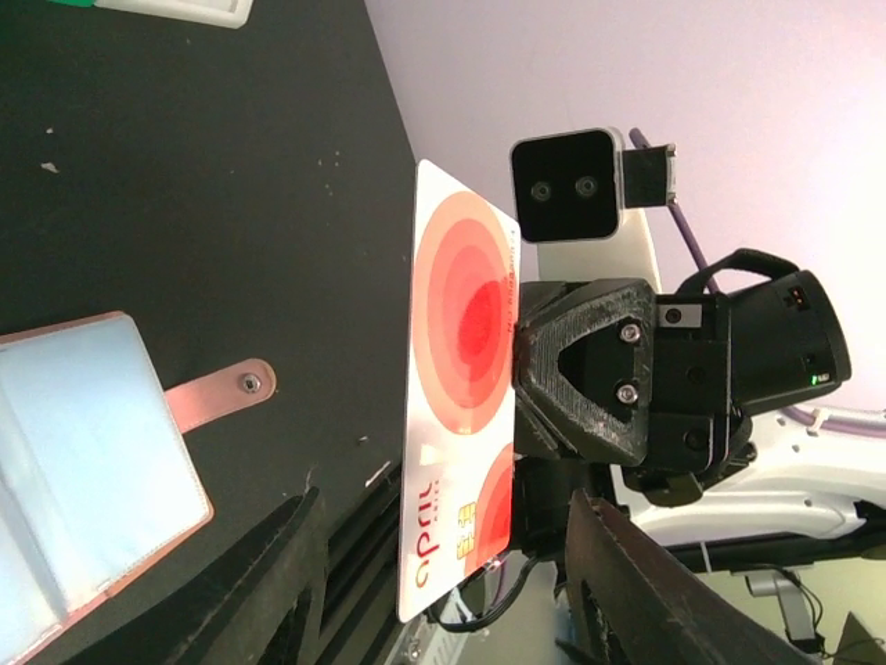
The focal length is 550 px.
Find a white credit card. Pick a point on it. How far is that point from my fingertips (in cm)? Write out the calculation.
Where the fingertips would meet: at (448, 524), depth ≈ 9.6 cm
White credit card: at (465, 252), depth ≈ 11.5 cm
Ahead = object depth − fingertip depth = 11.5 − 9.6 = 1.9 cm
Right of the fingertips ≈ 0.4 cm
Down from the fingertips ≈ -5.1 cm
Straight-line distance = √(ahead² + right² + down²) = √(1.9² + 0.4² + (-5.1)²) = 5.5 cm
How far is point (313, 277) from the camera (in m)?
0.40
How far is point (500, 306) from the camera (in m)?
0.13
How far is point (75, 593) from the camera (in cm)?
18.9
